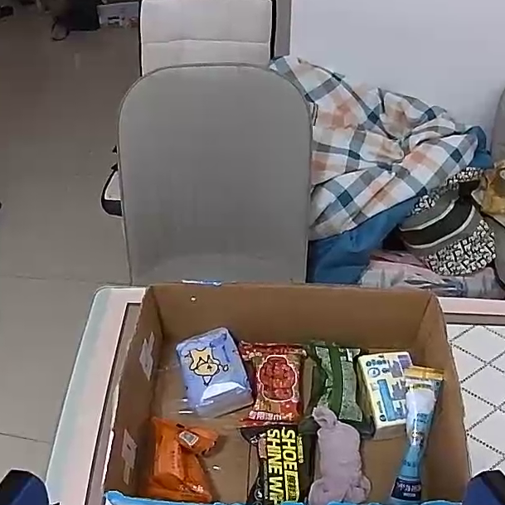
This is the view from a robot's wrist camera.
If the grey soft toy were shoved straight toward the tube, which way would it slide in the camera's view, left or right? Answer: right
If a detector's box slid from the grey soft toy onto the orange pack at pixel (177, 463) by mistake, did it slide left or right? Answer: left
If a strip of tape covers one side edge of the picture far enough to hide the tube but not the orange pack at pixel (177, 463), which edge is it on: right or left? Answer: right
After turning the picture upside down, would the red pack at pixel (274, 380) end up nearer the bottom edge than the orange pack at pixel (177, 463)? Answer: yes
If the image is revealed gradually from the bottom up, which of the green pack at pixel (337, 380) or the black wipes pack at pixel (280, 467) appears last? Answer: the green pack
